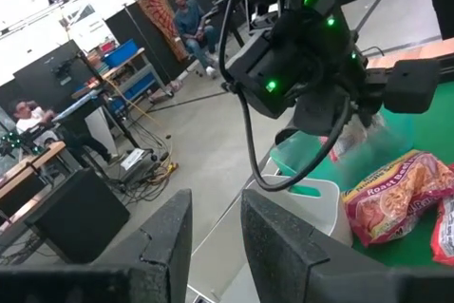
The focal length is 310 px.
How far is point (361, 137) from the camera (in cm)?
43.1
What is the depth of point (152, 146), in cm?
363.9
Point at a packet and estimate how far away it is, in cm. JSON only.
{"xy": [389, 198], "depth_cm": 34.8}
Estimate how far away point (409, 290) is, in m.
0.036
